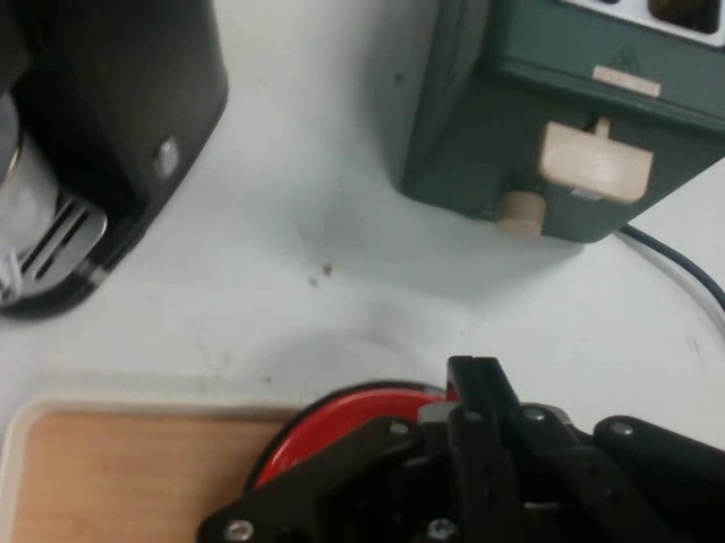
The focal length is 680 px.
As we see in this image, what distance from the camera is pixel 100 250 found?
1.279 ft

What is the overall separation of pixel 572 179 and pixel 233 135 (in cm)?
22.9

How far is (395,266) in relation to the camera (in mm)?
436

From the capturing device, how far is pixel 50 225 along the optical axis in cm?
38.5

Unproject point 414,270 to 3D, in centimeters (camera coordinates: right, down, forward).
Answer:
(3.2, 0.0, 43.7)

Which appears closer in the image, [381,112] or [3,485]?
[3,485]

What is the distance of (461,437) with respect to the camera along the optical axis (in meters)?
0.124

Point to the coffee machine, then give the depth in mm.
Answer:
[114,102], 307 mm

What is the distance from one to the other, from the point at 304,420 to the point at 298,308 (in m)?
0.096

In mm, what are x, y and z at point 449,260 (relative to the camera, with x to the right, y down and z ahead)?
(56, -6, 443)

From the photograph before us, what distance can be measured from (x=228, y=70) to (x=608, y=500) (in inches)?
16.05

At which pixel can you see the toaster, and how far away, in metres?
(568, 102), 0.302 metres

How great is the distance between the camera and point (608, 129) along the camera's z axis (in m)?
0.308

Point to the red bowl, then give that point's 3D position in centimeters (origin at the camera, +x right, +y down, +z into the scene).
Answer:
(341, 421), at (-1.1, 7.8, 35.3)

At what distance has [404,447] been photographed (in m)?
0.130

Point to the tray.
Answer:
(126,471)

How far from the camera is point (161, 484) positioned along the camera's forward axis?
38.0 cm

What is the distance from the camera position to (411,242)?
0.442m

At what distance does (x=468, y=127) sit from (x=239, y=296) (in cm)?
17.2

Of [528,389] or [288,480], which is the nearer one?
[288,480]

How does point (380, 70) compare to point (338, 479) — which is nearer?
point (338, 479)
